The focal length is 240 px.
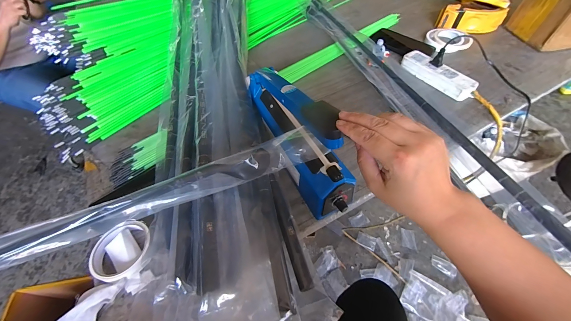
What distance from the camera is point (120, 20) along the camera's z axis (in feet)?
2.669

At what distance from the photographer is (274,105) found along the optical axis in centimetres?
43.7

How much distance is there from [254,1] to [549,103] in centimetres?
176.0

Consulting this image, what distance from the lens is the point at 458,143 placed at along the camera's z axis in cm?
45.4

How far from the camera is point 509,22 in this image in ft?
2.183

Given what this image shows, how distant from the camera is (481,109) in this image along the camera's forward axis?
1.678 ft

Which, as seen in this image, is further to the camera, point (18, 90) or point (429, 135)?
point (18, 90)

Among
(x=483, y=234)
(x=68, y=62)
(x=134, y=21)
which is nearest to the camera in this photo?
(x=483, y=234)

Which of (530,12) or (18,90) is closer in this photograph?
(530,12)

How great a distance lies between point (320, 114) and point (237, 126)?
0.511 ft

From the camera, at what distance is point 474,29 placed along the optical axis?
2.170 feet

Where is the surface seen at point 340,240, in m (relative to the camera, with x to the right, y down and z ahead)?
(0.256, 0.372, 1.135)

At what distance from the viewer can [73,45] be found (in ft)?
2.442

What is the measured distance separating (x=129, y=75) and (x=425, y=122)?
0.728 meters

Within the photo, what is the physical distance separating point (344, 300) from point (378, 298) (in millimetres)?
85

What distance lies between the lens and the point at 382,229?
114.4 centimetres

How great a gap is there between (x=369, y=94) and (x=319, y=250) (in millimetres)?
783

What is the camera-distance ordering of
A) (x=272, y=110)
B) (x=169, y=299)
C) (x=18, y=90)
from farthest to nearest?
(x=18, y=90) > (x=272, y=110) > (x=169, y=299)

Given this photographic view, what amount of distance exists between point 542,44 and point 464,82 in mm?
283

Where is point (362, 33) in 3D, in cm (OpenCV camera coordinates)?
(21.2, -35.1, 67.1)

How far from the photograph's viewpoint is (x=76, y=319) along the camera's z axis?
0.330 m

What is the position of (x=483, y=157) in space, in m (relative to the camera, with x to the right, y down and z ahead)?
(0.346, -0.005, 0.425)

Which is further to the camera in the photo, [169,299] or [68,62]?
[68,62]
